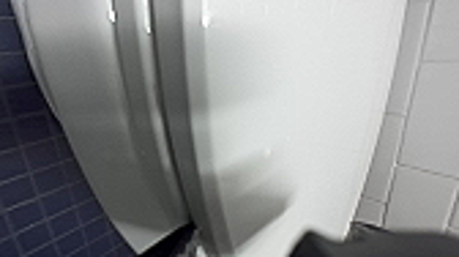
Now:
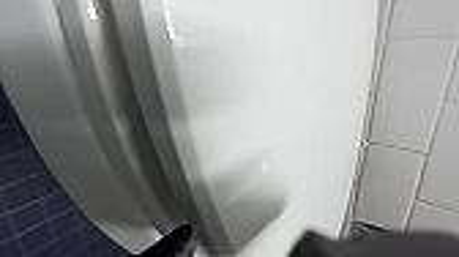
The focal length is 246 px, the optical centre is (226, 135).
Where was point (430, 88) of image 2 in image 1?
out of view
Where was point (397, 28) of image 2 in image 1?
[433, 51]
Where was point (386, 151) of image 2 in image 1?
[418, 175]
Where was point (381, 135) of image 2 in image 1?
[412, 158]
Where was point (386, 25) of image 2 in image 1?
[421, 48]
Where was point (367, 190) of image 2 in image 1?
[396, 212]
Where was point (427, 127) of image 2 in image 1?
out of view
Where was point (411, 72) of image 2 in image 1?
[447, 96]
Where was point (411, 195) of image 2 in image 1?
[444, 222]
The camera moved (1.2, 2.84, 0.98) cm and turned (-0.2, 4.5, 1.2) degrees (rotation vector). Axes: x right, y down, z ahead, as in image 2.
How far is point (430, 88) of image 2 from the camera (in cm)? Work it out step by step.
In image 1: out of view, so can't triangulate
Depth by eye ≈ 33.3 cm
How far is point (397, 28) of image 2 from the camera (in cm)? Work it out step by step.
In image 1: (433, 51)
Lens distortion: small
Without the rotation = (433, 51) rotated by (0.2, -4.5, -1.2) degrees = (401, 51)
Parallax in y = 51 − 28 = 23 px
Pixels from centre = 51 − 135 = -84 px
Depth = (focal length × move down − pixels from centre × move ahead) / parallax = (246 × 2.84 − (-84) × 0.98) / 23 = (698.64 − (-82.32)) / 23 = 780.96 / 23 = 34.0 cm
